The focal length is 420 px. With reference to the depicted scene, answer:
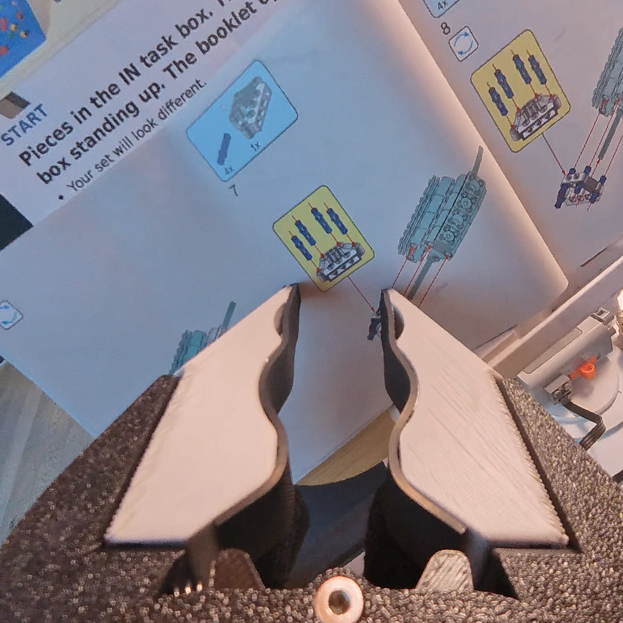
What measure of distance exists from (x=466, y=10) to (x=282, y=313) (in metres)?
0.11

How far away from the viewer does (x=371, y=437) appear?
16.4 cm

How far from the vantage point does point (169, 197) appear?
0.14 m

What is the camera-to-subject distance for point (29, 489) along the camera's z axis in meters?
2.06

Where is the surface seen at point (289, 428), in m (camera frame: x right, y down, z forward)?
(-0.007, 0.046, 0.162)

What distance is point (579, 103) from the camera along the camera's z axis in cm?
14.3

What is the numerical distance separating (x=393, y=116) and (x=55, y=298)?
0.12 metres

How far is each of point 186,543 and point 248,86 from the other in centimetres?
12.4

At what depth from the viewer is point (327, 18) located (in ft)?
0.41

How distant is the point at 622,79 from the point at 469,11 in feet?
0.20

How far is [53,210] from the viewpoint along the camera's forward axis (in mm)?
146

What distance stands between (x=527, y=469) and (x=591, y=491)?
10 millimetres

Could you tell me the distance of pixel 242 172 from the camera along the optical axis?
13.9 cm

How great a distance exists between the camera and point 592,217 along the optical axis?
0.492ft

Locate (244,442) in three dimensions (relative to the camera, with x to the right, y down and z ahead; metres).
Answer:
(-0.012, 0.025, 0.079)

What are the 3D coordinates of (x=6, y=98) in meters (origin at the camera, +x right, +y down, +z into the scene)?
(-0.090, -0.063, 0.138)

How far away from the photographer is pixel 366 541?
0.962 ft
